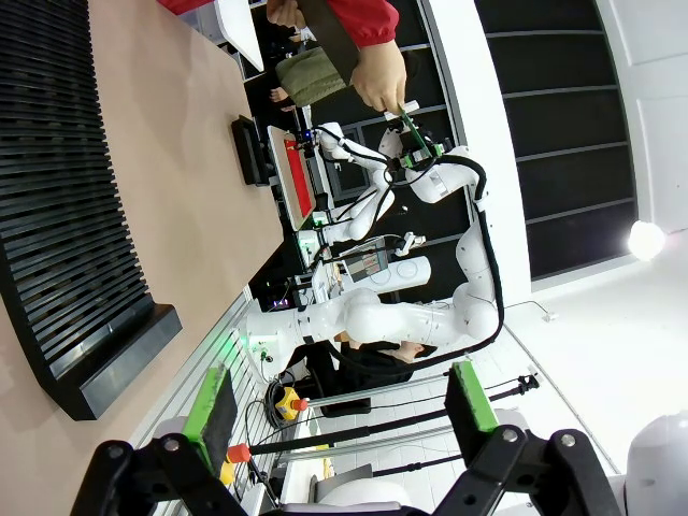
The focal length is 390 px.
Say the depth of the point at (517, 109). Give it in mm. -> It's about 4516 mm away.
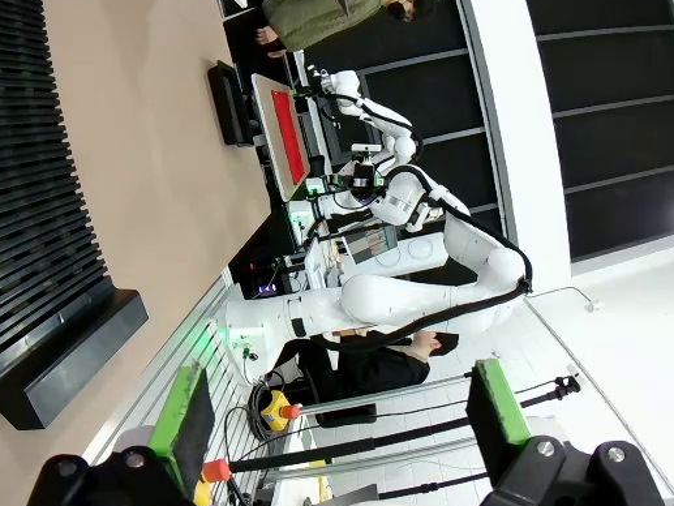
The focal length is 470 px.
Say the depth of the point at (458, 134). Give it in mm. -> It's about 4876 mm away.
